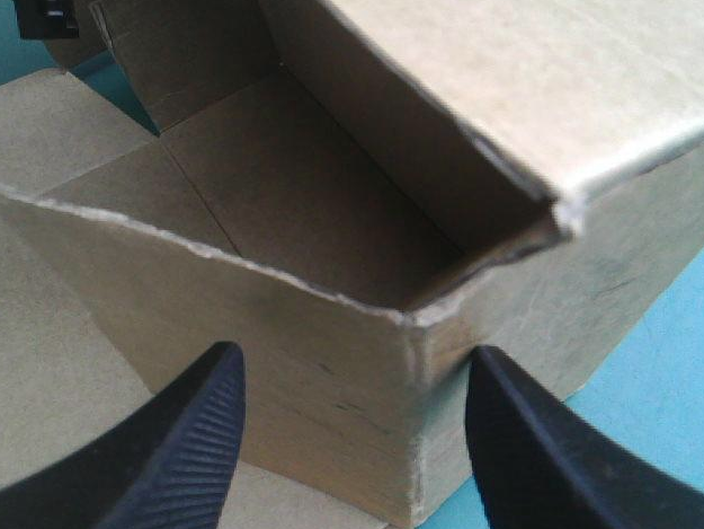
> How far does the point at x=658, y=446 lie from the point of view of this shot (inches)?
10
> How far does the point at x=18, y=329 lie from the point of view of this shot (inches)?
12
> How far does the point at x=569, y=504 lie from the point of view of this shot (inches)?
3
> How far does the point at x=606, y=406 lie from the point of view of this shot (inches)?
11
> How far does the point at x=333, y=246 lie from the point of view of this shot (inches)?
13
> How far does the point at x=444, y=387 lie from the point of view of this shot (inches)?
5
